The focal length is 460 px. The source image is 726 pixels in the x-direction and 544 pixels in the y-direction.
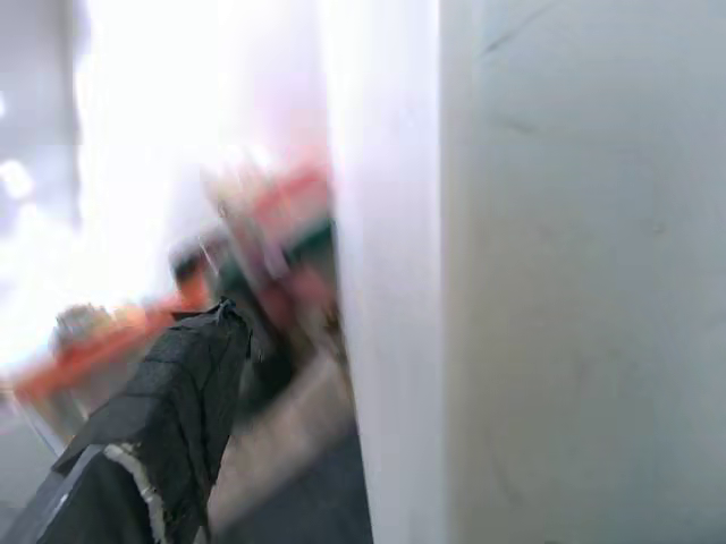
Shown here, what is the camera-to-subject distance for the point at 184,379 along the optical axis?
7.1 cm

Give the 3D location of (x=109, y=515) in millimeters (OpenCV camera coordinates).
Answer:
(-33, 30, 58)

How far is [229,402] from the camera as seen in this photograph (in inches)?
3.50

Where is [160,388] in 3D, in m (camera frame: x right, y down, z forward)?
(-0.030, 0.017, 0.067)

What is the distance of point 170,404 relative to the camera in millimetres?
66

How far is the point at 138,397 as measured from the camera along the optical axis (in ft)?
0.214

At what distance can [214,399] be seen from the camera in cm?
8.1

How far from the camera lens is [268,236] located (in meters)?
0.829

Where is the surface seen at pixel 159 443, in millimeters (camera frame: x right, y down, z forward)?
(-29, 23, 63)

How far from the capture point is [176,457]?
6.7cm

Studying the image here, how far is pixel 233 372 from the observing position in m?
0.090

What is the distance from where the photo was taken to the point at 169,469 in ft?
0.216
